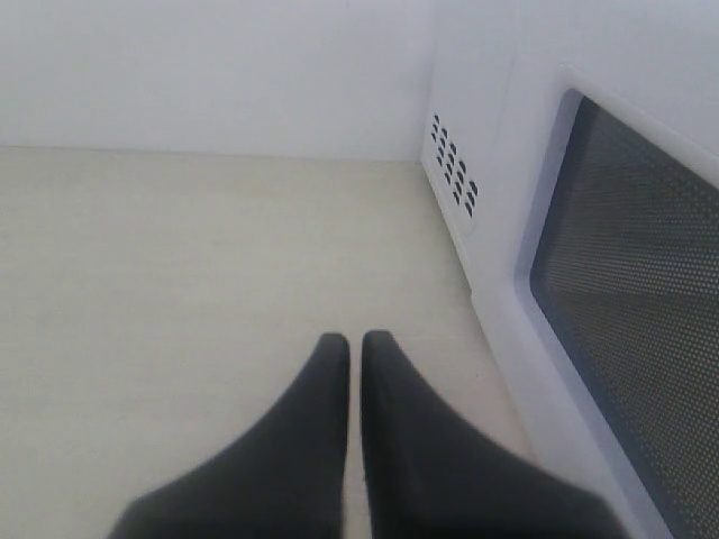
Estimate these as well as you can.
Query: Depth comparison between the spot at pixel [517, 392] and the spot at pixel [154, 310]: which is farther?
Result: It's the spot at pixel [154, 310].
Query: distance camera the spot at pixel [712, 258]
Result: The camera is 0.21 m from the spot at pixel [712, 258].
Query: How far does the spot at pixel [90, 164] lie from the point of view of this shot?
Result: Looks like 0.61 m.
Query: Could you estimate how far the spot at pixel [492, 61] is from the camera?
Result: I'd estimate 0.41 m.
